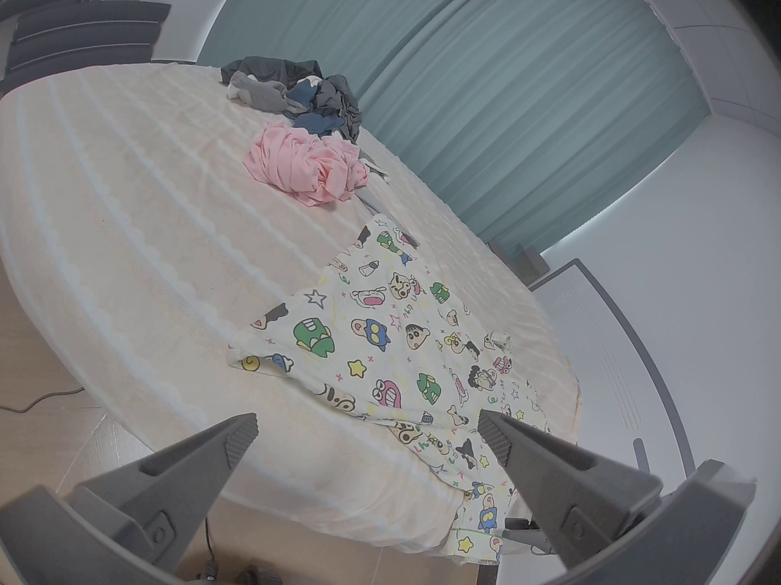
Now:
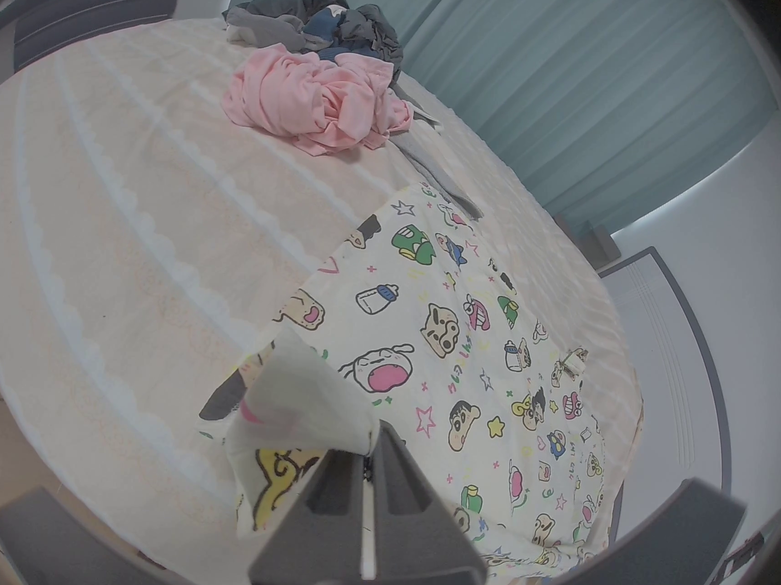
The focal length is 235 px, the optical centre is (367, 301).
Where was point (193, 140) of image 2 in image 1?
[236, 190]
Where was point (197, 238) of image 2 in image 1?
[258, 253]
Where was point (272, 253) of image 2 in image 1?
[299, 265]
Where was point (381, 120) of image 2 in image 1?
[350, 182]
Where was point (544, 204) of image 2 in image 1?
[479, 232]
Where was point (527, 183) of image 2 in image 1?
[463, 216]
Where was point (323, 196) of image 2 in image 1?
[319, 234]
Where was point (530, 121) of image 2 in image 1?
[464, 164]
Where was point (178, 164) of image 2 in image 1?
[232, 206]
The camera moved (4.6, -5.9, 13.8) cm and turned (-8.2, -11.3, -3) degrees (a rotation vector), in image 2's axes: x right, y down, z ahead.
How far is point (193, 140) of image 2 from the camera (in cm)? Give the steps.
Same point in image 1: (236, 190)
Lens distortion: too large to triangulate
Depth by eye ~ 16.8 cm
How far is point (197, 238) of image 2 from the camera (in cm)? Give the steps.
Same point in image 1: (258, 253)
Lens distortion: too large to triangulate
Depth by eye ~ 14.3 cm
